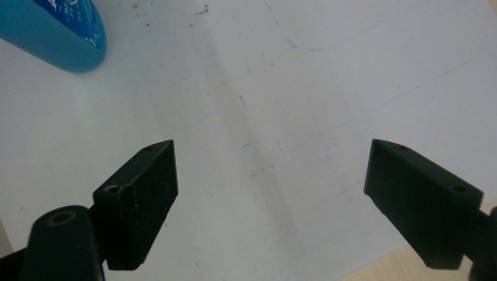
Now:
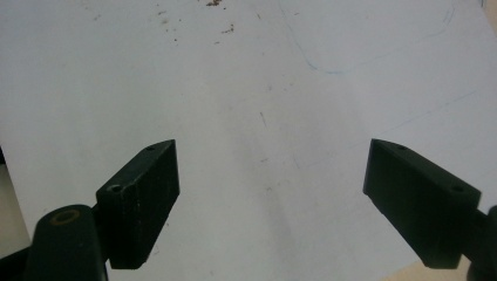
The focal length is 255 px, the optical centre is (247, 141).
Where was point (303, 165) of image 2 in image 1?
[287, 149]
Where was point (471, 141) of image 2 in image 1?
[465, 114]
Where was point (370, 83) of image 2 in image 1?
[355, 59]
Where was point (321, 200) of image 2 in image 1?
[308, 185]
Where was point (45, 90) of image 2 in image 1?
[14, 85]
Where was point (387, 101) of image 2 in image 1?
[374, 77]
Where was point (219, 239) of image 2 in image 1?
[203, 229]
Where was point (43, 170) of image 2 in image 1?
[18, 167]
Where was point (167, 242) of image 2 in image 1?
hidden
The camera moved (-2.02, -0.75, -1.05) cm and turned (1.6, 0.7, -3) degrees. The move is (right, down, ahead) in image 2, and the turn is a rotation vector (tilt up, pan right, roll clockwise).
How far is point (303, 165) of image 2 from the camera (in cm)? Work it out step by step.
Same point in image 1: (287, 149)
Lens distortion: small
With the camera's turn undone = (287, 149) rotated by (-1.6, -0.7, 3) degrees = (283, 158)
Parallax in x = 283 - 303 = -20 px
Pixels from centre = 283 - 247 = 36 px
Depth = (focal length · move right - pixels from centre · move ahead) / parallax = (255 · (-2.02) - 36 · (-1.05)) / (-20) = (-515.1 - (-37.8)) / (-20) = -477.3 / (-20) = 23.9 cm
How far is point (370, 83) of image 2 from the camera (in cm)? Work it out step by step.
Same point in image 1: (355, 59)
Lens distortion: small
With the camera's turn undone = (355, 59) rotated by (-1.6, -0.7, 3) degrees = (354, 73)
Parallax in x = 354 - 370 = -16 px
Pixels from centre = 354 - 247 = 107 px
Depth = (focal length · move right - pixels from centre · move ahead) / parallax = (255 · (-2.02) - 107 · (-1.05)) / (-16) = (-515.1 - (-112.35)) / (-16) = -402.75 / (-16) = 25.2 cm
